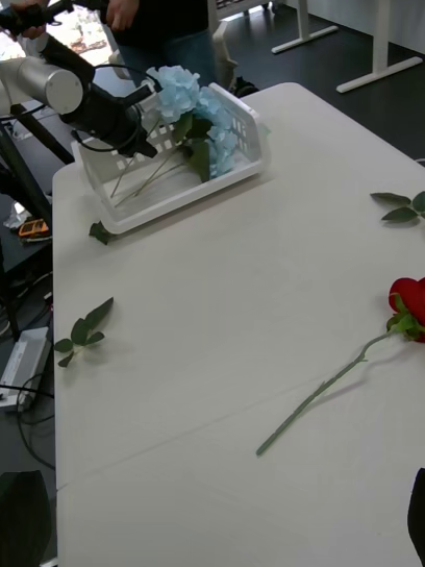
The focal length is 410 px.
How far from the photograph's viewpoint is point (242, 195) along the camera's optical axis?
826 millimetres

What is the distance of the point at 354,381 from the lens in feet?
1.637

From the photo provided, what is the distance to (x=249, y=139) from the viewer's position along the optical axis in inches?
33.33

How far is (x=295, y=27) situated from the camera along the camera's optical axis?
360.3cm

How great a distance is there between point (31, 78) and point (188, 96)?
11.45 inches

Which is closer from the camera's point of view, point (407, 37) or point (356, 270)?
point (356, 270)

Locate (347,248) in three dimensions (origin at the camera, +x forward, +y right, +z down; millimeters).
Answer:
(653, 217, -56)

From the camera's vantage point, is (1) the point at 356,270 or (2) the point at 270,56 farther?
(2) the point at 270,56

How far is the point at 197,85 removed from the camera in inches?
32.53

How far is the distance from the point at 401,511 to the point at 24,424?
4.720 feet

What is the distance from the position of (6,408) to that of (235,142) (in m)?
1.280

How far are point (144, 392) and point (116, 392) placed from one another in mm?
43

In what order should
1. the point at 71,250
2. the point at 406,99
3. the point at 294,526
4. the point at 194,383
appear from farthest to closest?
the point at 406,99 > the point at 71,250 > the point at 194,383 > the point at 294,526

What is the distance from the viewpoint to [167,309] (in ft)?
2.171

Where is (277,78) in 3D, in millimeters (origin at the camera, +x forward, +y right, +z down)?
(2970, 477, -1504)

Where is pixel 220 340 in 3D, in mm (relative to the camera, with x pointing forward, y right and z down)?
(592, 11, 82)

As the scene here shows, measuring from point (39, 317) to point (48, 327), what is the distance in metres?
0.131

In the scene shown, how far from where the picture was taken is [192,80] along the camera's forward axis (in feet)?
2.673

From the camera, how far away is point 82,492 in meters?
0.491

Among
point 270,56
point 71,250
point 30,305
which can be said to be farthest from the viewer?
point 270,56

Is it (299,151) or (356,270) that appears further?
(299,151)

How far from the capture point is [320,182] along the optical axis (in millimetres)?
791

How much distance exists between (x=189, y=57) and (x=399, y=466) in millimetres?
1330
